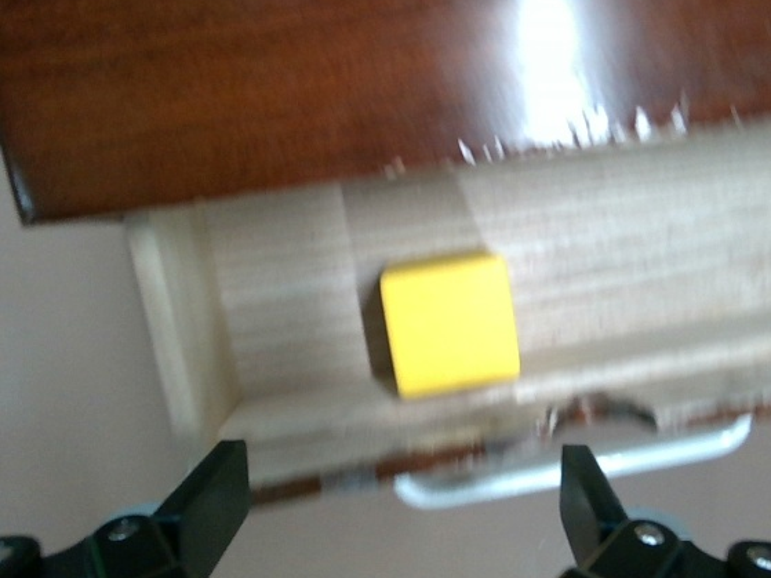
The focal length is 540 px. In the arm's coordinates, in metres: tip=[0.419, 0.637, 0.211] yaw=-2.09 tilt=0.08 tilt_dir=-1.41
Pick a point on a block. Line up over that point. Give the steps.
Block: at (448, 323)
Spot straight below the gripper: (409, 400)
Error right in the picture ≈ 0.016 m
Error up in the picture ≈ 0.032 m
Picture right, in the arm's axes = (cos(yaw), sin(yaw)) = (cos(-2.09), sin(-2.09)) = (-0.496, -0.868)
Picture up, in the arm's axes = (-sin(yaw), cos(yaw)) = (0.868, -0.496)
Move = error right × picture right + error up × picture up = 0.016 × (-0.496, -0.868) + 0.032 × (0.868, -0.496) = (0.020, -0.030) m
Target = tip + move = (0.419, 0.637) + (0.020, -0.030) = (0.439, 0.607) m
Length of the move = √(0.020² + (-0.030)²) = 0.036 m
Lined up before the move (within 0.02 m)? 0.036 ≥ 0.02, so no
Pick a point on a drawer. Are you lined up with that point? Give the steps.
Drawer: at (650, 276)
Spot straight below the gripper: (409, 400)
Error right in the picture ≈ 0.121 m
Error up in the picture ≈ 0.045 m
Picture right, in the arm's axes = (cos(yaw), sin(yaw)) = (cos(-2.09), sin(-2.09)) = (-0.496, -0.868)
Picture up, in the arm's axes = (-sin(yaw), cos(yaw)) = (0.868, -0.496)
Move = error right × picture right + error up × picture up = 0.121 × (-0.496, -0.868) + 0.045 × (0.868, -0.496) = (-0.021, -0.127) m
Target = tip + move = (0.419, 0.637) + (-0.021, -0.127) = (0.398, 0.510) m
Length of the move = √((-0.021)² + (-0.127)²) = 0.129 m
Lined up (within 0.02 m)? 0.129 ≥ 0.02, so no
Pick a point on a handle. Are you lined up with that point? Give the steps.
Handle: at (648, 460)
Spot straight below the gripper: (409, 400)
Error right in the picture ≈ 0.111 m
Error up in the picture ≈ -0.039 m
Picture right, in the arm's axes = (cos(yaw), sin(yaw)) = (cos(-2.09), sin(-2.09)) = (-0.496, -0.868)
Picture up, in the arm's axes = (-sin(yaw), cos(yaw)) = (0.868, -0.496)
Move = error right × picture right + error up × picture up = 0.111 × (-0.496, -0.868) + (-0.039) × (0.868, -0.496) = (-0.089, -0.077) m
Target = tip + move = (0.419, 0.637) + (-0.089, -0.077) = (0.330, 0.560) m
Length of the move = √((-0.089)² + (-0.077)²) = 0.118 m
Lined up (within 0.02 m)? 0.118 ≥ 0.02, so no
